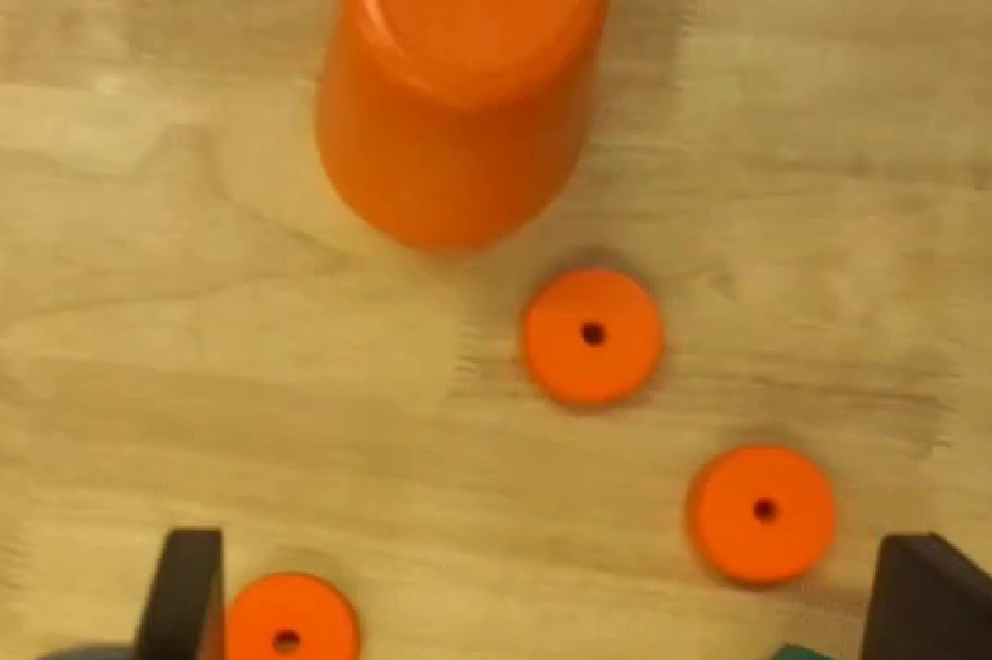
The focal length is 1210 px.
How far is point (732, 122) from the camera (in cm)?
33.9
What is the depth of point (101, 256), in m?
0.34
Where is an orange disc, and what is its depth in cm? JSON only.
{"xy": [288, 619], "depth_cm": 32.0}
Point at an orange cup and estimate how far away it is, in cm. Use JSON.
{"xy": [464, 45], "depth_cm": 25.8}
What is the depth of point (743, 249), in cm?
33.5
